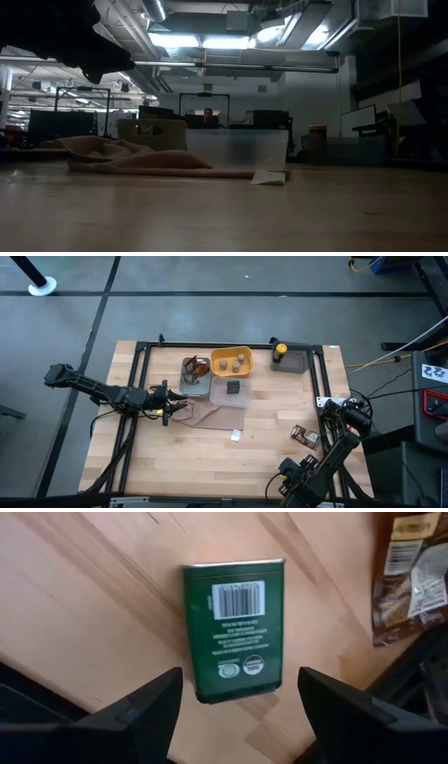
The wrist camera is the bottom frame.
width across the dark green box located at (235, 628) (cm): 5.6
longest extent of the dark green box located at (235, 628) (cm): 8.0
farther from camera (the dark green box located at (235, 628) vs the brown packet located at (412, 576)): brown packet
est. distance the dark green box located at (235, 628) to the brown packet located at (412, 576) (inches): 5.9
